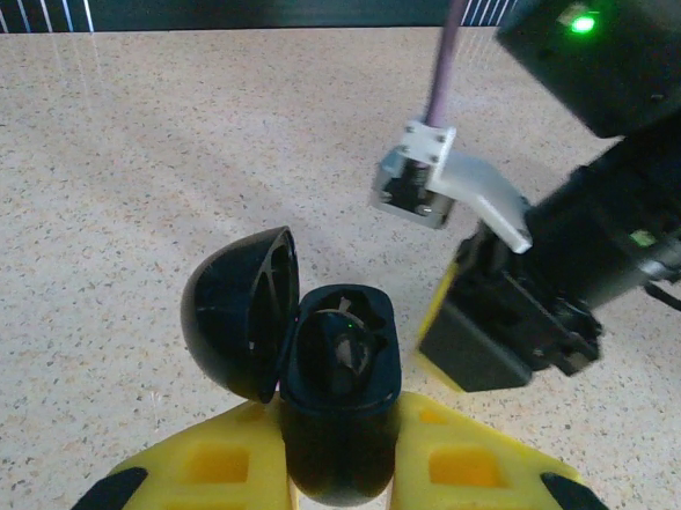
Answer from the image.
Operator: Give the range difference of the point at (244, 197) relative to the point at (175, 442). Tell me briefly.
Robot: About 11 in further away.
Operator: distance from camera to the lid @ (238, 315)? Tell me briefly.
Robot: 3 in.
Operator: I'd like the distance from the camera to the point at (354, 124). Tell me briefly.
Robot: Its depth is about 18 in.
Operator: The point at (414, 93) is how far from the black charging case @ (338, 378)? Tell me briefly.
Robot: I get 19 in.
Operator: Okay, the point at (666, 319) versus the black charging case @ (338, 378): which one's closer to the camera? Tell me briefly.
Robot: The black charging case @ (338, 378) sits closer.
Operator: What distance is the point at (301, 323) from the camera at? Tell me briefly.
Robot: 3 in.
